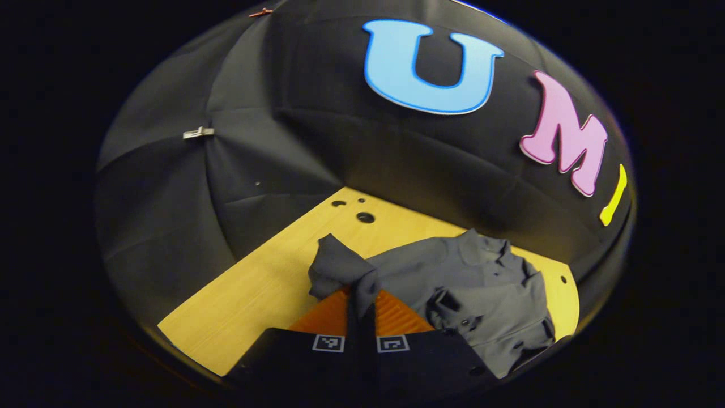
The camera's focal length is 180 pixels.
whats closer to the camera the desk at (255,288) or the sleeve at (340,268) Should be the sleeve.
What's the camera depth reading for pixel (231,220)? 0.514 m or so.
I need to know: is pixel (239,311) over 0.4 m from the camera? No.
